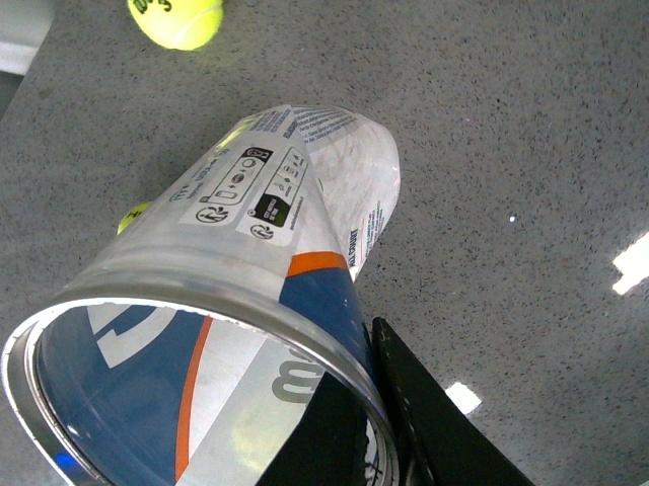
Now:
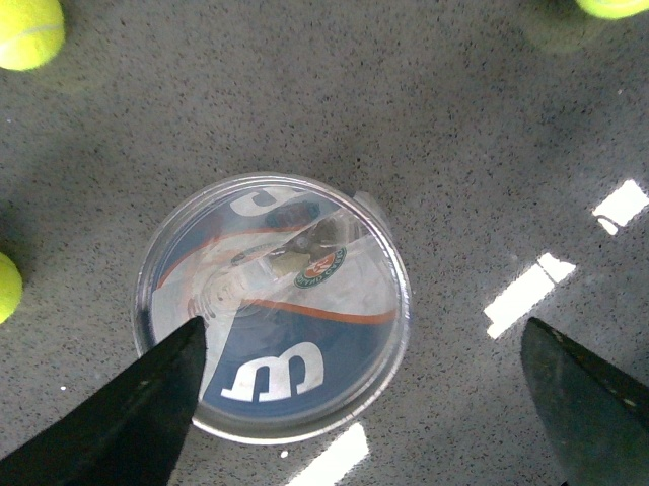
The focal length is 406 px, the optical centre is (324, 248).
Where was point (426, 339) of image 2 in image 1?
[569, 279]
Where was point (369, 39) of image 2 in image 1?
out of view
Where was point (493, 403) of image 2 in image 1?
[645, 345]
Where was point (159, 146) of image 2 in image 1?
[304, 106]
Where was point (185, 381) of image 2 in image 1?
on the gripper
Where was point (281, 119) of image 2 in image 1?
[417, 68]
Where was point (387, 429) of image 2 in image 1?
[527, 366]
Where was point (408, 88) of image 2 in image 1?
[553, 17]
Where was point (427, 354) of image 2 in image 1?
[570, 294]
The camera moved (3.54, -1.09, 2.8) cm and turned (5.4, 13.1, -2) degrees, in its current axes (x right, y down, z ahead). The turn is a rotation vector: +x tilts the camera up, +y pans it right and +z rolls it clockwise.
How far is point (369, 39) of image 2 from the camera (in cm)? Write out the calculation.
Same point in image 1: out of view, so can't triangulate
Depth by eye: about 30.5 cm
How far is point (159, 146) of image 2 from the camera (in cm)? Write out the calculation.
Same point in image 1: (304, 106)
Lens distortion: small
Corrected for the turn = (304, 106) rotated by (-5.4, -13.1, 2) degrees = (215, 141)
Disparity in x = 215 - 159 = 56 px
Pixels from centre = 215 - 324 = -109 px
Depth = (focal length * move right - pixels from centre * move ahead) / disparity = (406 * 3.54 - (-109) * 2.8) / 56 = (1437.24 - (-305.2)) / 56 = 1742.44 / 56 = 31.1 cm
